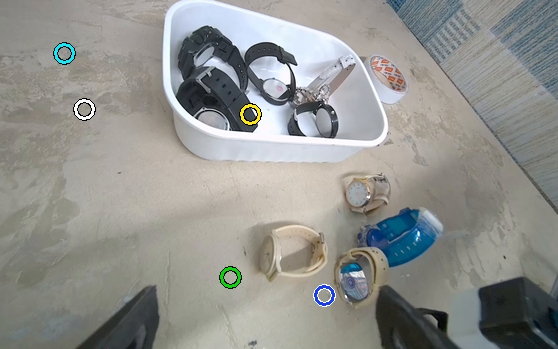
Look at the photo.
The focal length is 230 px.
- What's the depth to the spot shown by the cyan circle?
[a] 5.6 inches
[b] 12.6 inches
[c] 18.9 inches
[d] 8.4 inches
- [d] 8.4 inches
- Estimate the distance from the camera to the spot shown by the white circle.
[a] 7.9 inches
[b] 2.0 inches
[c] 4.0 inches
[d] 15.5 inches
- [a] 7.9 inches
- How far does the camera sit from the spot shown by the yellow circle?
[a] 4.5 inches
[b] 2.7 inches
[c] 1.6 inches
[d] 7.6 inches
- [d] 7.6 inches
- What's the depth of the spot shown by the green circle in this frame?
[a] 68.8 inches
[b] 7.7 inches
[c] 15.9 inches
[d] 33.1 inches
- [b] 7.7 inches
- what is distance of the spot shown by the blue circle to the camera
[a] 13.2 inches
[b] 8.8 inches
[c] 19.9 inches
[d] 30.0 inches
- [b] 8.8 inches
